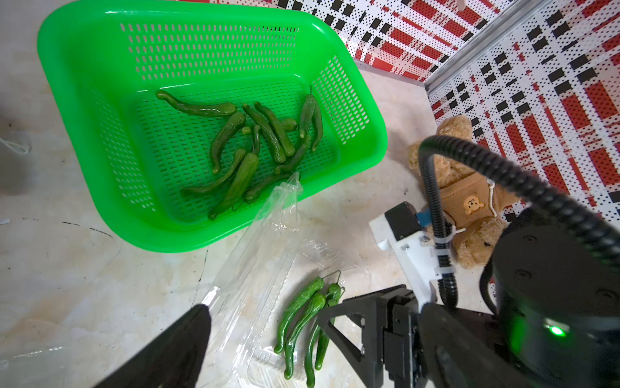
### In the photo, does the green basket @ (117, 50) appear to the left of the hand? (Y/N)
Y.

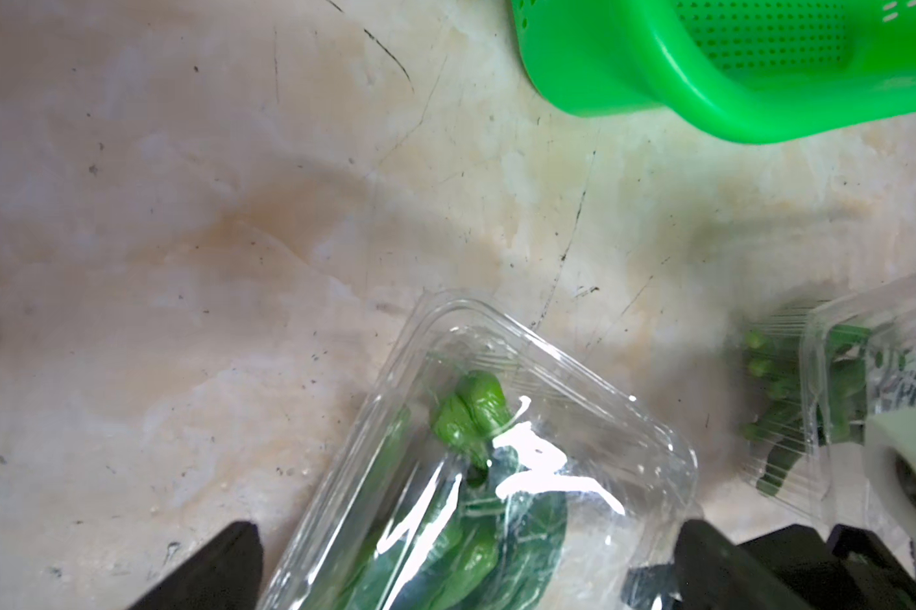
### In the photo, does the green basket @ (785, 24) appear to the left of the hand? (Y/N)
N.

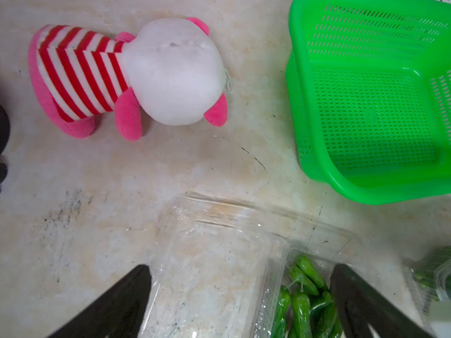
### In the photo, does the striped plush toy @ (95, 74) appear to the left of the hand? (Y/N)
Y.

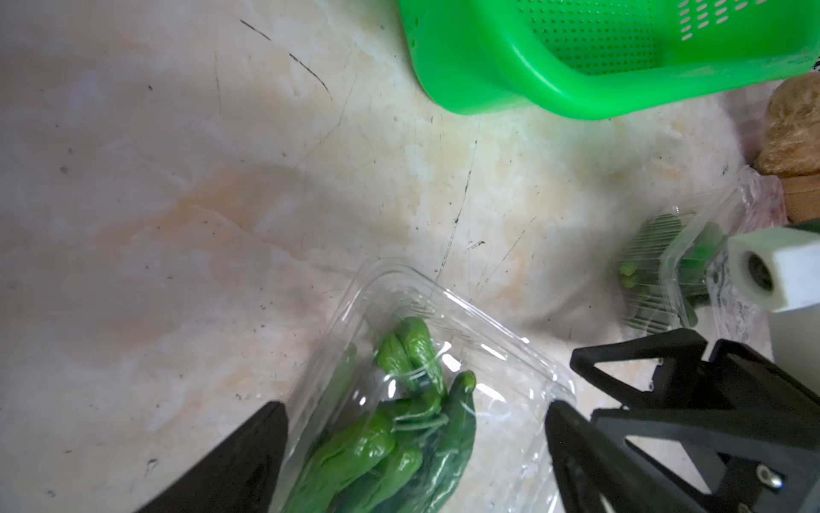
### In the photo, does the green basket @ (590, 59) appear to the left of the hand? (Y/N)
N.

